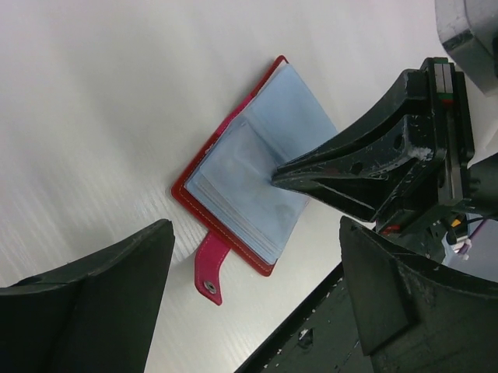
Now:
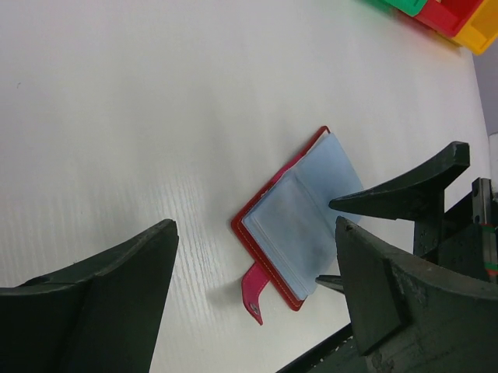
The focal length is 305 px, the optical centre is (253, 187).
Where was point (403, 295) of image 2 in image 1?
on the gripper
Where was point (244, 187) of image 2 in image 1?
[183, 145]
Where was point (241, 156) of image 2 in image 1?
[173, 106]
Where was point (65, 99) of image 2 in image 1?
out of view
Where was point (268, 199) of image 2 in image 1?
[214, 155]
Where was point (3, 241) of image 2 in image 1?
out of view
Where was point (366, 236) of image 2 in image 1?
on the gripper
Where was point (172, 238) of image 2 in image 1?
on the gripper
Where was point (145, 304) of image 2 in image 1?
on the gripper
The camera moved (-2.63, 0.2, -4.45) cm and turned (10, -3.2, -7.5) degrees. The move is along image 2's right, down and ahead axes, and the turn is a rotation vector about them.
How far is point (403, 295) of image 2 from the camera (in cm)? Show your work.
Match in image 1: it moves with the camera, so can't triangulate
Depth by eye ≈ 7.9 cm
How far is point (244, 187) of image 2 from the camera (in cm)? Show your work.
Match in image 1: (183, 145)
Lens distortion: small
With the camera's turn undone = (183, 145) rotated by (-10, 3.2, 7.5) degrees = (204, 191)
Shift in x = 204 − 244 = -40 px
Pixels from centre = 204 − 253 = -49 px
Depth = (focal length × move right − pixels from centre × move ahead) / shift = (305 × (-2.63) − (-49) × (-4.45)) / (-40) = (-802.15 − 218.05) / (-40) = -1020.2 / (-40) = 25.5 cm
